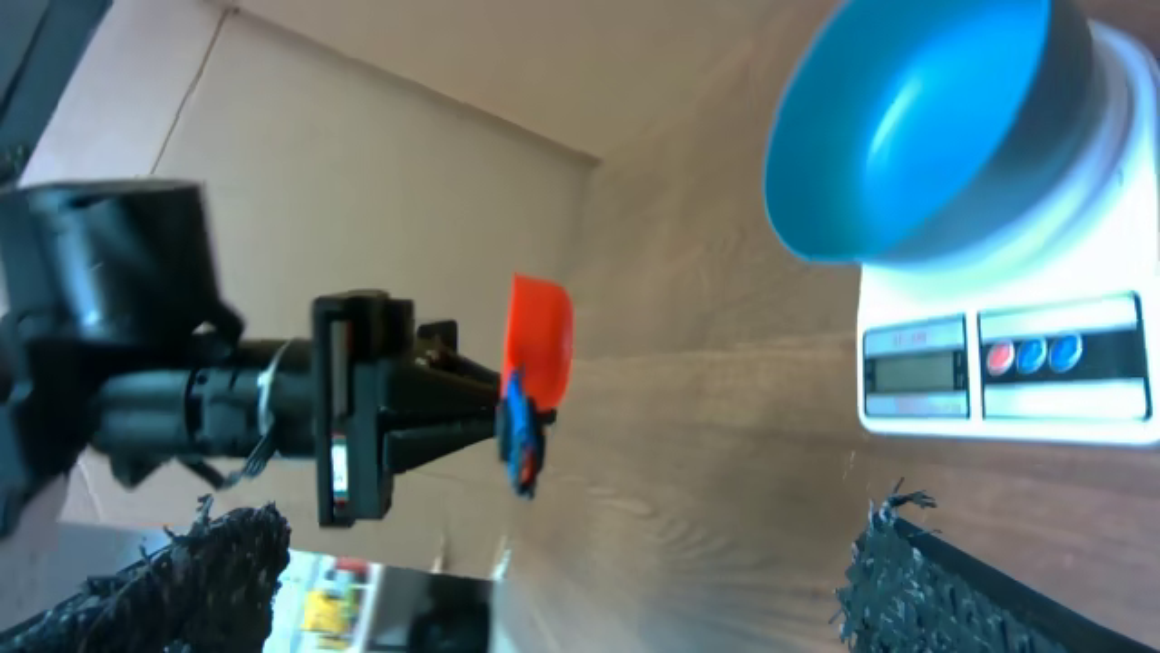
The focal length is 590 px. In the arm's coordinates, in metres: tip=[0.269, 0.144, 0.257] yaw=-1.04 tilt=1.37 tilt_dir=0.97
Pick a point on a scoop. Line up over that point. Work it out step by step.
Scoop: at (539, 345)
Where the gripper would land: right of the image
Offset right in the image ≈ -0.098 m
Offset up in the image ≈ 0.112 m
Image right, in the arm's axes = (cos(yaw), sin(yaw)) = (cos(-1.04), sin(-1.04)) = (0.506, -0.862)
Image up, in the arm's axes = (-sin(yaw), cos(yaw)) = (0.862, 0.506)
Move = offset right × image right + offset up × image up = -0.098 × (0.506, -0.862) + 0.112 × (0.862, 0.506) = (0.047, 0.141) m
New position = tip + move = (0.269, 0.144) + (0.047, 0.141) = (0.316, 0.285) m
Length of the move = √(0.047² + 0.141²) = 0.149 m
Lined up before moving (within 0.02 m)? 0.149 ≥ 0.02, so no
